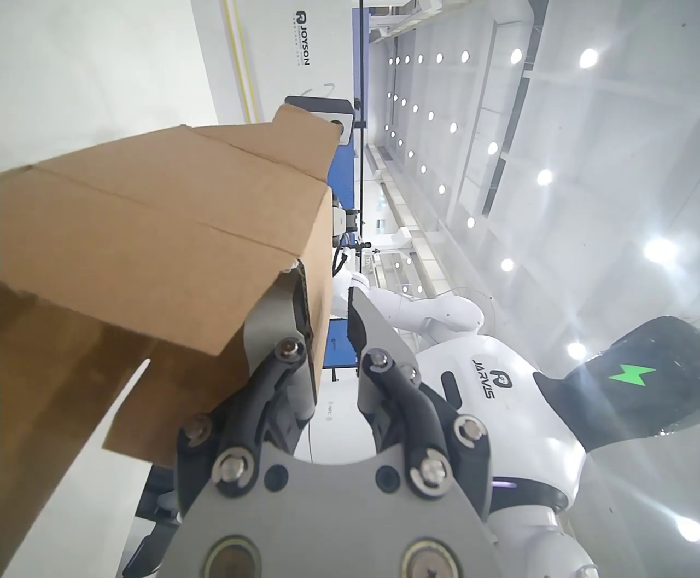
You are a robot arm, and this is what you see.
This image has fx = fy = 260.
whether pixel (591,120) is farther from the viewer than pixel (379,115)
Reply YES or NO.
NO
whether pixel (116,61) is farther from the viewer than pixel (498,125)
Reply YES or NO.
NO
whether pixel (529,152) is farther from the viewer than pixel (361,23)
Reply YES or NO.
YES
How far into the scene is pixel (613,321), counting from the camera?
336 cm
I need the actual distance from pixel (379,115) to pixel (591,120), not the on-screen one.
515 cm
